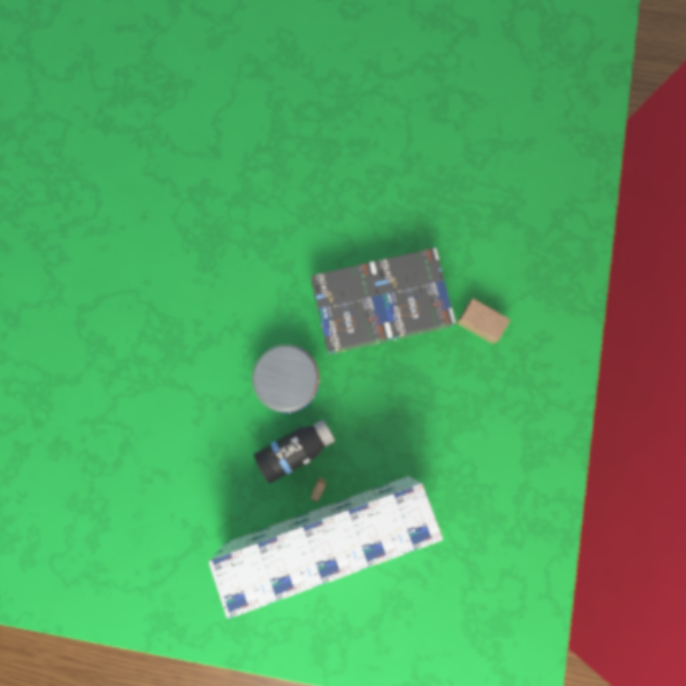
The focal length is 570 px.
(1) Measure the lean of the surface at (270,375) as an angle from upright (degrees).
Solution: 90
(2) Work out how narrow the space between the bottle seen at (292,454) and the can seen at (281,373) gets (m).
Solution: 0.021
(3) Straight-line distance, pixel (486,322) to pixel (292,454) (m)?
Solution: 0.296
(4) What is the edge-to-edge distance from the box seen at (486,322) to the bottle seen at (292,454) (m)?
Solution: 0.217
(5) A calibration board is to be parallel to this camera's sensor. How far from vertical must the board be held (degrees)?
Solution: 81
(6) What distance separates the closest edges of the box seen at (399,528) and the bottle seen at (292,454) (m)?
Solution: 0.051
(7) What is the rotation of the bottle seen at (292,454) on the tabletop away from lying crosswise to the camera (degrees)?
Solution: 30
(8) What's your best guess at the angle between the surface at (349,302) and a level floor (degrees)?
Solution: 0
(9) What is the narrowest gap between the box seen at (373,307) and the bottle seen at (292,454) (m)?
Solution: 0.085
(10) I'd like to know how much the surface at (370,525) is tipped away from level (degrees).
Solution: 0
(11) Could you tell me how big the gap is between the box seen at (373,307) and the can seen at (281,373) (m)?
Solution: 0.020
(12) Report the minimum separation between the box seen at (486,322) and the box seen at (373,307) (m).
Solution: 0.010
